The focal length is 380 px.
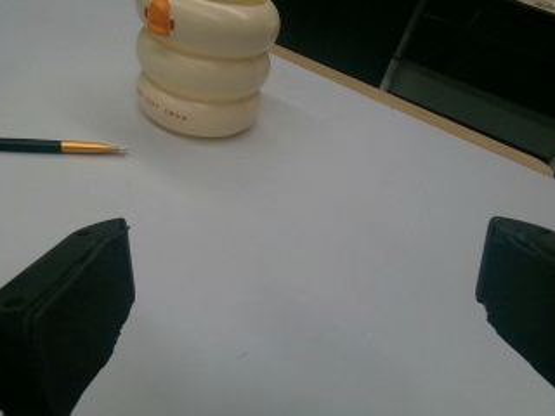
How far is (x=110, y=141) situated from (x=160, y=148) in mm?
35

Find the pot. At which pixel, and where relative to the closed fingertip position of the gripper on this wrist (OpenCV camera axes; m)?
(203,75), offset (-0.058, -0.099, 0.148)

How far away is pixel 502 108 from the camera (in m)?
1.579

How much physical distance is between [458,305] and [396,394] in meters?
0.082

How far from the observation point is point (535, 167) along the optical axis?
464 millimetres

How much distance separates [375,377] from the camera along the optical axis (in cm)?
18.4

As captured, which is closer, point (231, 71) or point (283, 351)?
point (283, 351)

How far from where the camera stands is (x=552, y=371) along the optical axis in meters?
0.072

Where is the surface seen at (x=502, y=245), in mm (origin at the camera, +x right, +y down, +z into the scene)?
(49, 8, 83)

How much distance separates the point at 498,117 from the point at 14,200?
1.803m

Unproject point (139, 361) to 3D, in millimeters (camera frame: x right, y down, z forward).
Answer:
(-59, 66, 161)

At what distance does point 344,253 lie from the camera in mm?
243

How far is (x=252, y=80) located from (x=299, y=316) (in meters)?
0.173

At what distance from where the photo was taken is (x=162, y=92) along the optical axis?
0.904 ft

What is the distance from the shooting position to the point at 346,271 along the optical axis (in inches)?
9.12

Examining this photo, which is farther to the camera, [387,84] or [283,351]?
[387,84]

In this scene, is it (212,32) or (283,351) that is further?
(212,32)

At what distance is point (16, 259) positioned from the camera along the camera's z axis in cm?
18.2
